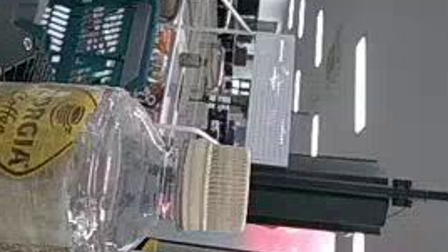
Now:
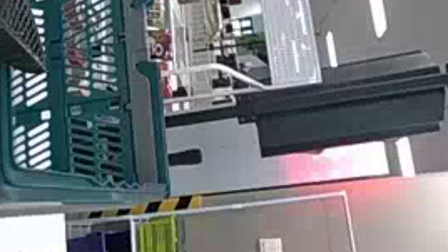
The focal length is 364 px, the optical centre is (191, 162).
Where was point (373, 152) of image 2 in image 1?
[328, 241]
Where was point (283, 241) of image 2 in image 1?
out of view
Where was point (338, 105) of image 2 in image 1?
[296, 191]
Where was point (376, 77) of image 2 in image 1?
[334, 175]
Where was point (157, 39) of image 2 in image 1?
[153, 90]
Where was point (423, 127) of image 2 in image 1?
[365, 228]
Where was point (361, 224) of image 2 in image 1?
out of view
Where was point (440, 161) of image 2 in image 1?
out of view
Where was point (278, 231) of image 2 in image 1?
out of view
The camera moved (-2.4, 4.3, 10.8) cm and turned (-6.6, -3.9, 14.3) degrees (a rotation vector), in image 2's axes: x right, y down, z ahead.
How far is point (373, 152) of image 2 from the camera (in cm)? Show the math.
Match in image 1: (328, 241)
Lens distortion: small
Corrected for the turn = (328, 241) rotated by (6.6, 3.9, -14.3) degrees = (365, 160)
Parallax in x = 365 − 373 = -8 px, too small to triangulate
Estimated depth ≈ 209.5 cm
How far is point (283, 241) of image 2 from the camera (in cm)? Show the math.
Match in image 1: out of view, so can't triangulate
Estimated depth ≈ 208.8 cm
